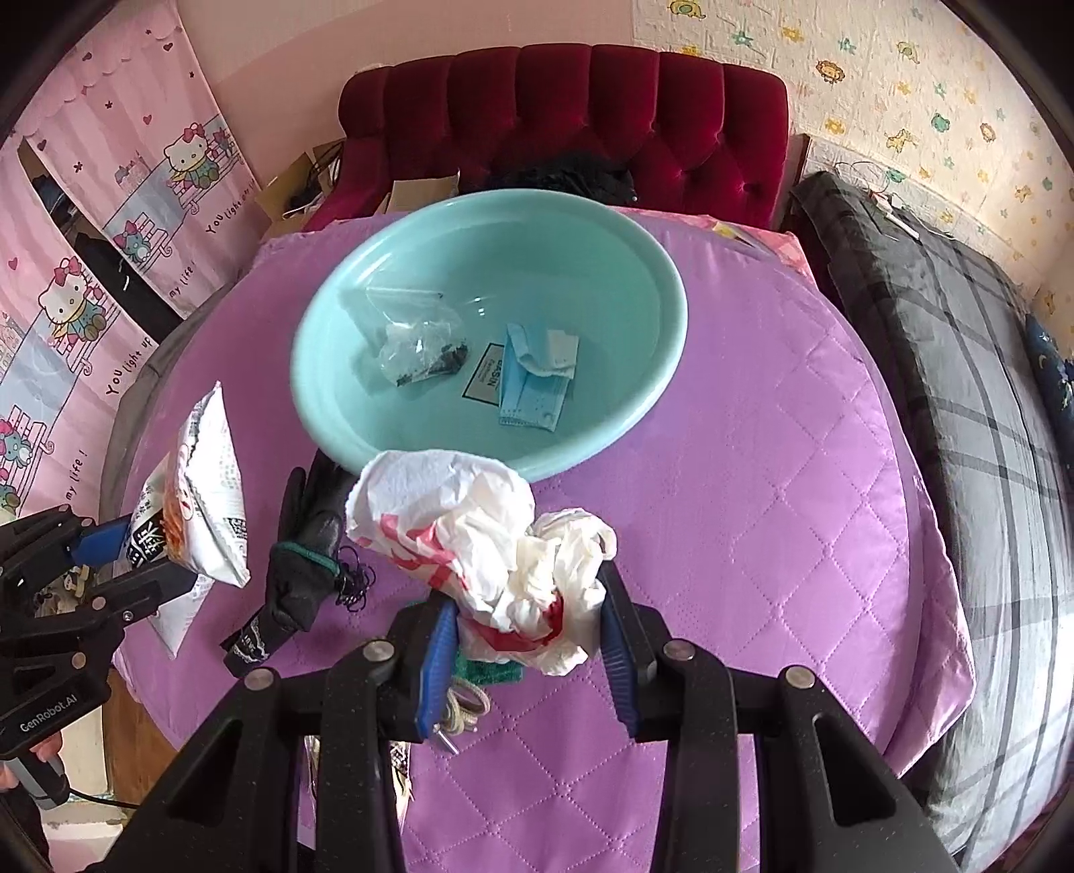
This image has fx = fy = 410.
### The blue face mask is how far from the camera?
about 306 mm

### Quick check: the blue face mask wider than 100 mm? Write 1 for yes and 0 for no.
0

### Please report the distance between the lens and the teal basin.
about 258 mm

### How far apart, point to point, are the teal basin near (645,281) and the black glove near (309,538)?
about 292 mm

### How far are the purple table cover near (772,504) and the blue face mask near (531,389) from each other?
about 198 mm

